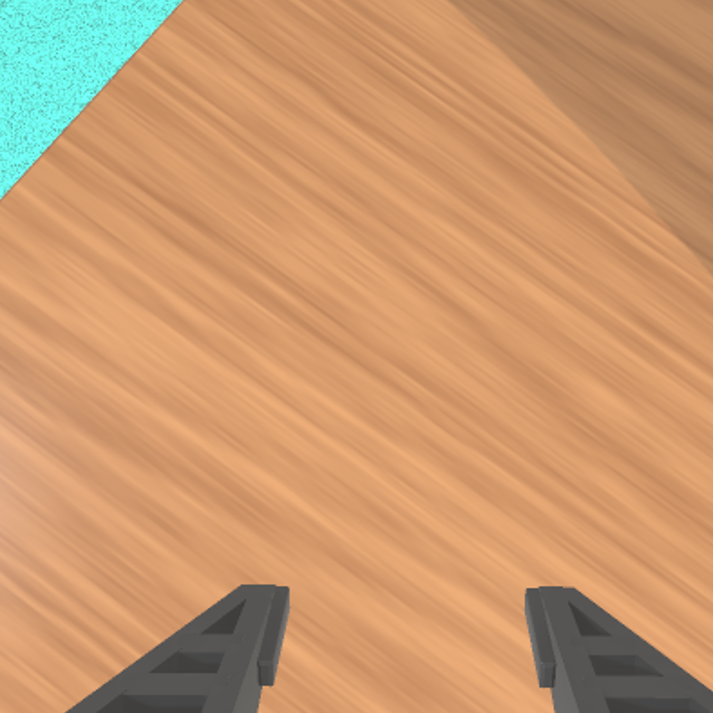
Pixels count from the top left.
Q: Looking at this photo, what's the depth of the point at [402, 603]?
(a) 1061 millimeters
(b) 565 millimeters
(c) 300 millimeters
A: (c) 300 millimeters
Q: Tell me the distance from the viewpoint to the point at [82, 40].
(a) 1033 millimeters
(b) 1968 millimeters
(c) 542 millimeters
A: (a) 1033 millimeters
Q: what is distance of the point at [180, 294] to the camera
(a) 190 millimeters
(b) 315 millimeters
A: (b) 315 millimeters
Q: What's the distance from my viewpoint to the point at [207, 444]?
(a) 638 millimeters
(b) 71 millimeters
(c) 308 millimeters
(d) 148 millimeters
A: (c) 308 millimeters
